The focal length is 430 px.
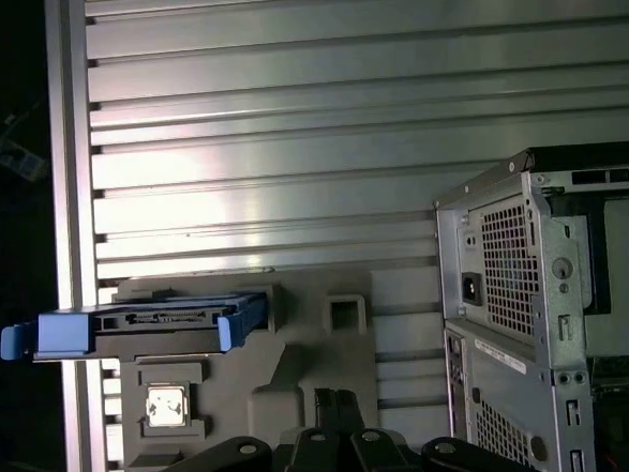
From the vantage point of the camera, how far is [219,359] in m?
0.36

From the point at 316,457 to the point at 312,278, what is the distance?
0.27m

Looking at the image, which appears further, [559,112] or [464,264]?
[559,112]

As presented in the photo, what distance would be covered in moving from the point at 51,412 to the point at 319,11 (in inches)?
51.50

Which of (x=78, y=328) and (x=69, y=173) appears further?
(x=69, y=173)

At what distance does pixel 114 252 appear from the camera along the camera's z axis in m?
0.37

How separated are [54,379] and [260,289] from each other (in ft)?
3.83

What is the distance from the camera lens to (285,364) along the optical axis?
28.7 cm

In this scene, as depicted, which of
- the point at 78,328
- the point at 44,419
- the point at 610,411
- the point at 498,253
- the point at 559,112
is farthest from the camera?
the point at 44,419

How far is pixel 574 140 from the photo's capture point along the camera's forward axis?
1.215 feet

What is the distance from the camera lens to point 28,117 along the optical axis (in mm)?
1221

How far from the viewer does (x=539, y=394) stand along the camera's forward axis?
0.20 meters

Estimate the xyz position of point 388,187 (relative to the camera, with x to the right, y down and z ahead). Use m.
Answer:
(0.064, -0.042, 0.370)

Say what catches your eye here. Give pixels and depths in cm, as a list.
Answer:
- disk [145, 329]: 21.2 cm

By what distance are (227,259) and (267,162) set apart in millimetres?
92

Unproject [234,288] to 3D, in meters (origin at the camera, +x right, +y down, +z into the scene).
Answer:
(-0.069, 0.045, 0.361)

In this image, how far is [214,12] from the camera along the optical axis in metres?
0.38

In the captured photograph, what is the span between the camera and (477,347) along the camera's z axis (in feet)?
0.91
